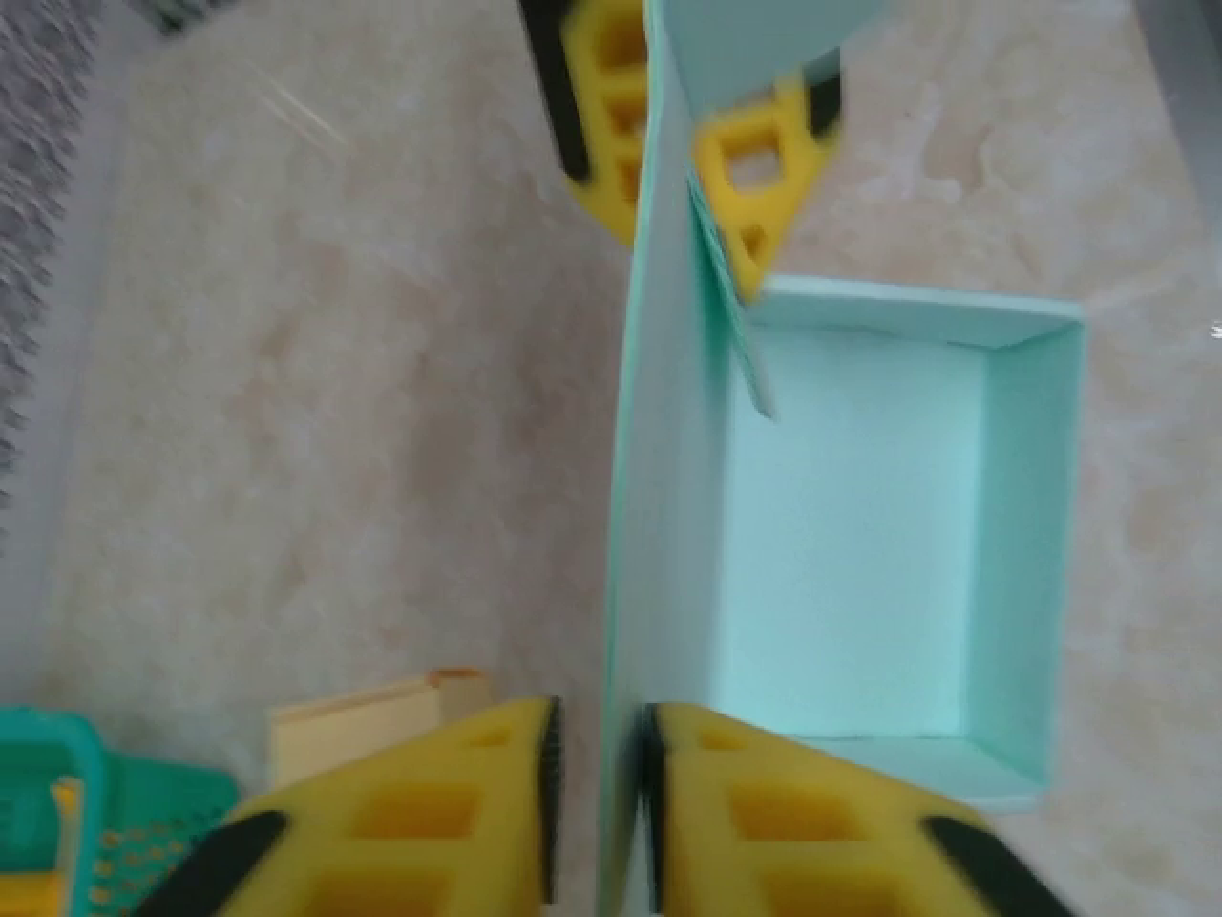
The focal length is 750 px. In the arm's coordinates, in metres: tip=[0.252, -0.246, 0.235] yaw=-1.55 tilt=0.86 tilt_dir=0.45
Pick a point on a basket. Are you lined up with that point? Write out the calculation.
Basket: at (146, 810)
Where the gripper would land if it went straight down: (836, 717)
Error right in the picture ≈ -0.311 m
Error up in the picture ≈ -0.047 m
Picture right, in the arm's axes = (cos(yaw), sin(yaw)) = (cos(-1.55), sin(-1.55)) = (0.021, -1.000)
Picture up, in the arm's axes = (-sin(yaw), cos(yaw)) = (1.000, 0.021)
Move = error right * picture right + error up * picture up = -0.311 * (0.021, -1.000) + (-0.047) * (1.000, 0.021) = (-0.054, 0.310) m
Target = tip + move = (0.252, -0.246) + (-0.054, 0.310) = (0.198, 0.064) m
Length of the move = sqrt((-0.054)^2 + 0.310^2) = 0.315 m
Lined up (within 0.02 m)? 0.315 >= 0.02, so no
